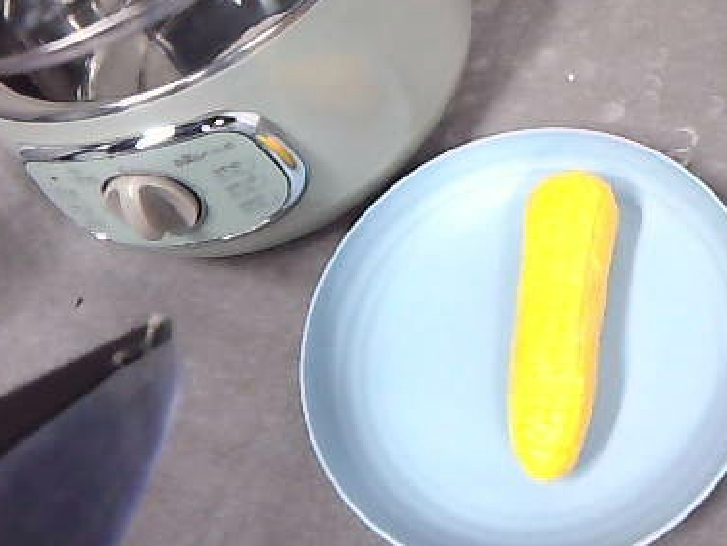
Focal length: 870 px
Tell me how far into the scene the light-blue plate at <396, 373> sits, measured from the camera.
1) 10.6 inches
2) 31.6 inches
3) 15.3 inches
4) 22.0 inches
3)
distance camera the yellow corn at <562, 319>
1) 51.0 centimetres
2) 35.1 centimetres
2)
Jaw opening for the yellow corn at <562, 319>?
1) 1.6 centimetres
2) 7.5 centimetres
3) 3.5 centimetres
3)
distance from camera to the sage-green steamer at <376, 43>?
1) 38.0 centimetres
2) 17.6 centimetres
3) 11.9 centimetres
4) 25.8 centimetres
1)
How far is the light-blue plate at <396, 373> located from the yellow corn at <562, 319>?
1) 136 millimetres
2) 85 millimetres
2)
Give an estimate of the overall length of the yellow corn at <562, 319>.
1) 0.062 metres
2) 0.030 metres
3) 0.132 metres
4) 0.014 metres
3)
